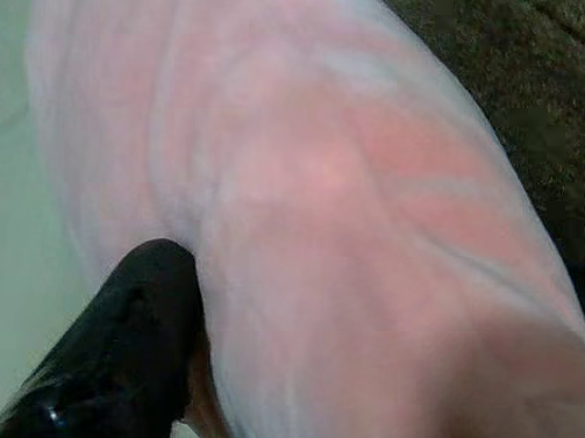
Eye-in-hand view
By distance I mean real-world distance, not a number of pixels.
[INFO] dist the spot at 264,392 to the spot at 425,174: 3.8cm
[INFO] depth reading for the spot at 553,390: 5.7cm
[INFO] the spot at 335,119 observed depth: 7.3cm
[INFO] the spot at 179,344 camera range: 7.4cm
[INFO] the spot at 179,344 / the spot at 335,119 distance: 4.3cm
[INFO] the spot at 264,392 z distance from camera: 6.5cm
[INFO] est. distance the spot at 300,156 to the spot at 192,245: 2.8cm
